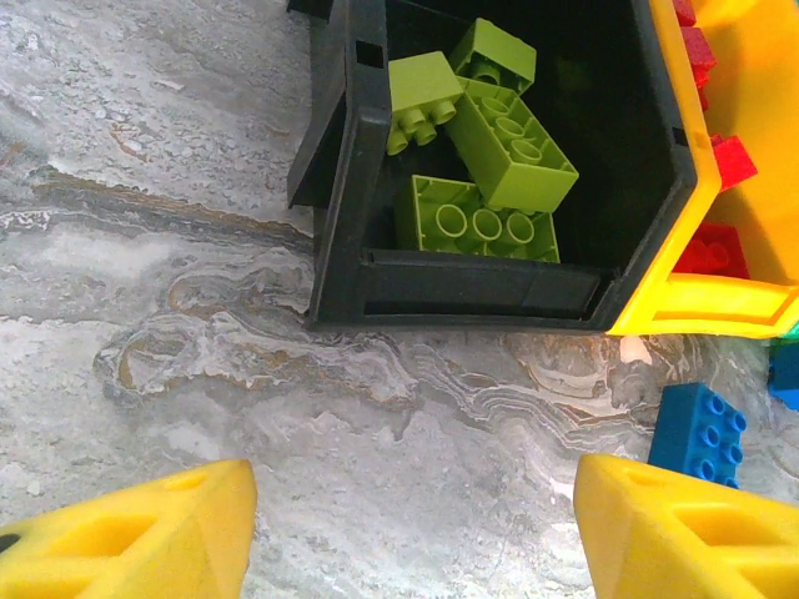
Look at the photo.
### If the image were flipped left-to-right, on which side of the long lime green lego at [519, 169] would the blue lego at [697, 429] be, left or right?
Left.

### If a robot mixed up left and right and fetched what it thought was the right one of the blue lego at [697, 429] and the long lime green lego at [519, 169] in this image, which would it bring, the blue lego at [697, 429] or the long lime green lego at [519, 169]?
The long lime green lego.

